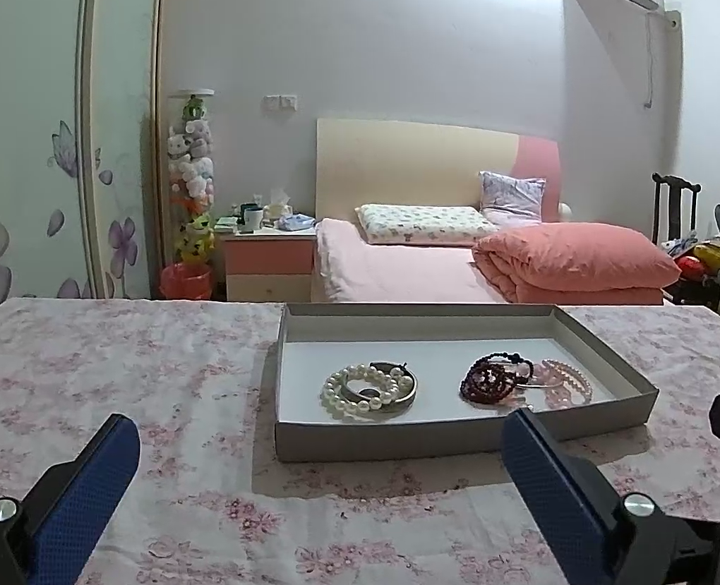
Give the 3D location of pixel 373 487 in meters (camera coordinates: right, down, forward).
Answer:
(0.011, 0.125, 0.262)

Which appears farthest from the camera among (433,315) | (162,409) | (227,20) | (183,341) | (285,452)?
(227,20)

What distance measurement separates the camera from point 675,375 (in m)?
0.401

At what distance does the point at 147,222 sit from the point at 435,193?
61.42 inches

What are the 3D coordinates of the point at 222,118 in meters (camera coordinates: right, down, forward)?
(-0.722, -0.930, 2.112)

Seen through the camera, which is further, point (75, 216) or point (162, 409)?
point (75, 216)

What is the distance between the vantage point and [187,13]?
187.3cm

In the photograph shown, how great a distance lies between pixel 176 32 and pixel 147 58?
0.246 meters

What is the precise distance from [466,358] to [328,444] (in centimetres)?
20.5

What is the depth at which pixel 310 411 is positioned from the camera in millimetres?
333

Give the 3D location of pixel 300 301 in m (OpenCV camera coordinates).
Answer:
(-0.296, 0.045, 2.156)

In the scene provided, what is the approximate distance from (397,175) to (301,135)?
1.834 feet

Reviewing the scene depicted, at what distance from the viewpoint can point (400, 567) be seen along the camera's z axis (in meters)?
0.201

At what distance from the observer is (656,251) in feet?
4.358

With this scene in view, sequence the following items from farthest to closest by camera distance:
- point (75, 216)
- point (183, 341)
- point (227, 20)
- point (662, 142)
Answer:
point (662, 142)
point (227, 20)
point (75, 216)
point (183, 341)

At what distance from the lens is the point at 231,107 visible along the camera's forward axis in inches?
82.72

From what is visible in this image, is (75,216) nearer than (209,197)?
Yes

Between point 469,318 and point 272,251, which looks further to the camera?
point 272,251

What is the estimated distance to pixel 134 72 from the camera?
5.484 feet

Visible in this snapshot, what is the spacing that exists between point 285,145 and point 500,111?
1.263 m

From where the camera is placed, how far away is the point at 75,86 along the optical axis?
1.168 meters

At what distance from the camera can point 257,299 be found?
84.01 inches

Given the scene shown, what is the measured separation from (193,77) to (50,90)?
1.121 meters
